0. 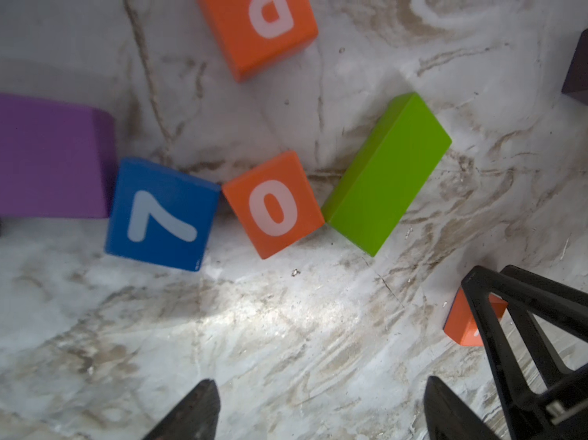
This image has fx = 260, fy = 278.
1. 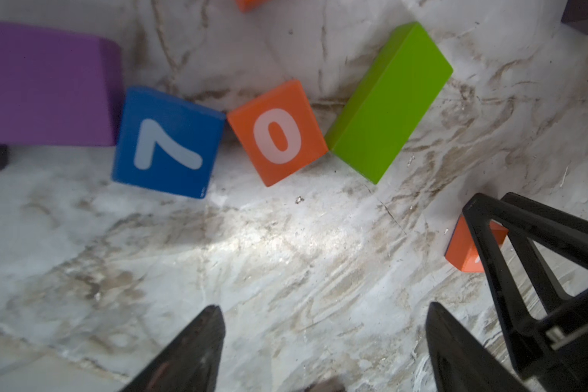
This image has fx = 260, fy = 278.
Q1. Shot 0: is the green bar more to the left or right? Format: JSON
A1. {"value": "right"}

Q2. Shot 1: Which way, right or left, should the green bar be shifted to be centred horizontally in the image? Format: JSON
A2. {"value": "left"}

